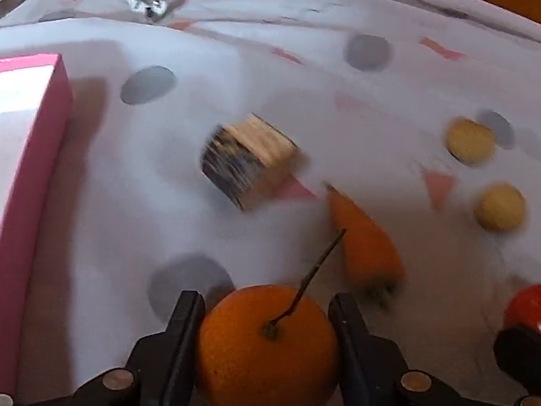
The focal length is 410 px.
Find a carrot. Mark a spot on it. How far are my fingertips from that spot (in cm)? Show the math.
Where the fingertips would meet: at (263, 301), depth ≈ 13.1 cm
Carrot: at (373, 263), depth ≈ 13.9 cm
Ahead = object depth - fingertip depth = 13.9 - 13.1 = 0.8 cm
Right of the fingertips ≈ 3.9 cm
Down from the fingertips ≈ -1.0 cm
Distance = √(ahead² + right² + down²) = √(0.8² + 3.9² + (-1.0)²) = 4.1 cm
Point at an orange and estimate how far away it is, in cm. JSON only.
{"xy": [262, 383], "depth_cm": 8.6}
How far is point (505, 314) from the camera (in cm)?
12.6
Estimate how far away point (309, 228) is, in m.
0.166
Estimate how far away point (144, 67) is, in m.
0.213
